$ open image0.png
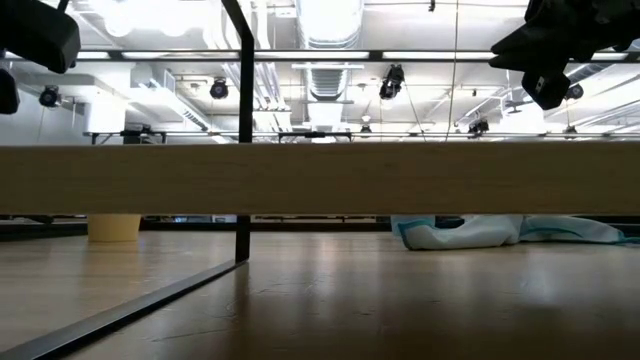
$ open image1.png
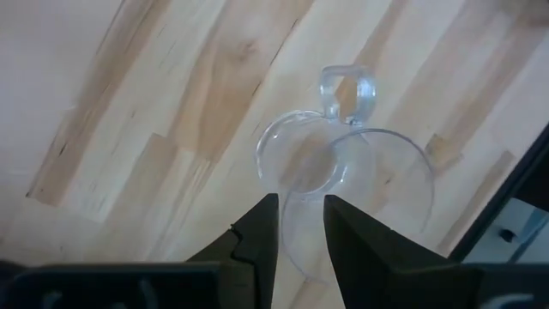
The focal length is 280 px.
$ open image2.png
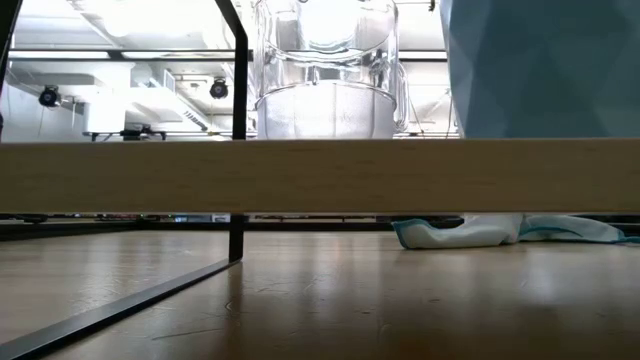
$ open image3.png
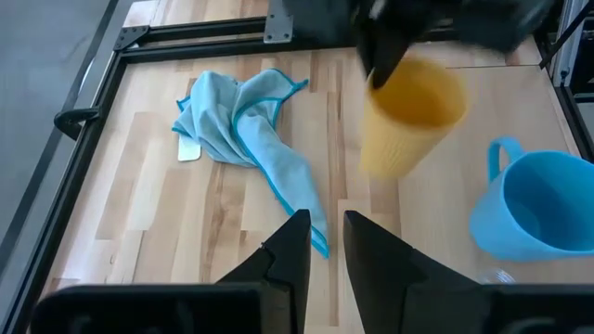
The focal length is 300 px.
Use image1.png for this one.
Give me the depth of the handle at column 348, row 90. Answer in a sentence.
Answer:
The handle at column 348, row 90 sits 19.6cm from the camera.
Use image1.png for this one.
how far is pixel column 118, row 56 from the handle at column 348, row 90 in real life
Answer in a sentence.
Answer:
Taking depth into account, the handle at column 348, row 90 and pixel column 118, row 56 are 14.6cm apart.
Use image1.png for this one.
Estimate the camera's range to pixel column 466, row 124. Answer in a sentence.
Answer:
By my estimate, pixel column 466, row 124 is 23.4cm from the camera.
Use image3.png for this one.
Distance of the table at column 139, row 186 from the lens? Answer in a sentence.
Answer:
The table at column 139, row 186 is at a depth of 46.4cm.
